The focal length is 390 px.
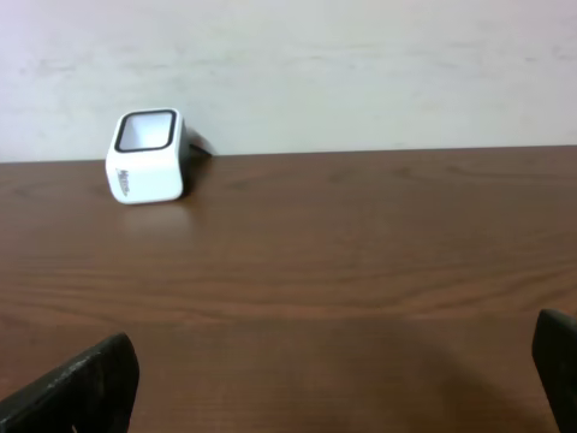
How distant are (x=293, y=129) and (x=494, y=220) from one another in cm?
31.9

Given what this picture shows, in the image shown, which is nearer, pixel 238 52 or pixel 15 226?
pixel 15 226

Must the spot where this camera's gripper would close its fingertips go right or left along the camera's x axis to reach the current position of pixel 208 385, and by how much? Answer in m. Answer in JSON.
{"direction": "left", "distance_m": 0.063}

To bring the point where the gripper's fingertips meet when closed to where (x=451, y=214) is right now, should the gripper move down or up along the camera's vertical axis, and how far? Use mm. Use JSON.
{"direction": "up", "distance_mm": 37}

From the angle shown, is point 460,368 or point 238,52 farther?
point 238,52

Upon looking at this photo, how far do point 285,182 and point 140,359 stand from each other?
0.980 feet

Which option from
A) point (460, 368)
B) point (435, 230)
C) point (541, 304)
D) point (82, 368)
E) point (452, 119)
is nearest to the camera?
point (82, 368)

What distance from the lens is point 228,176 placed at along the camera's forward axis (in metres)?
0.563

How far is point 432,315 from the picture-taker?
308mm

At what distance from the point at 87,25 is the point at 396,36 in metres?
0.421

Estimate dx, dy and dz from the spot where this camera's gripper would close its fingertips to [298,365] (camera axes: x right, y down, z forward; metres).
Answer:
(0.000, 0.073, 0.188)

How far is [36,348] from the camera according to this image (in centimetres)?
32.2

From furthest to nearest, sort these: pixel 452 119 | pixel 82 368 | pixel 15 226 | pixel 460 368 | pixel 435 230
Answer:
pixel 452 119
pixel 15 226
pixel 435 230
pixel 460 368
pixel 82 368

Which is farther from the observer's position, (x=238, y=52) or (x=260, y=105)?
(x=260, y=105)

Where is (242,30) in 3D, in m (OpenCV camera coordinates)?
(-0.062, -0.253, 0.534)

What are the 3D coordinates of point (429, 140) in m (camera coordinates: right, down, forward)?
(0.220, -0.119, 0.588)

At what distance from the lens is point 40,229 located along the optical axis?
479 mm

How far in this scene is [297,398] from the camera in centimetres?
26.0

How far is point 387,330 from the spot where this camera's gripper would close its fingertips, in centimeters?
22.5

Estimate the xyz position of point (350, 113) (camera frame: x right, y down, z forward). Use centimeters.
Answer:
(9.4, -15.4, 57.9)

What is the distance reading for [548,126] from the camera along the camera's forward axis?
55.9 cm

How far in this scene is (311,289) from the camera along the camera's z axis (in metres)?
0.349

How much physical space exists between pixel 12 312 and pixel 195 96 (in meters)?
0.362

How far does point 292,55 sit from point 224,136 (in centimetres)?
16.2

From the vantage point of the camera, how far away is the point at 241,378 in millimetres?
279

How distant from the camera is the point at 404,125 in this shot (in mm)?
581

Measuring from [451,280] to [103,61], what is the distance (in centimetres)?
54.6
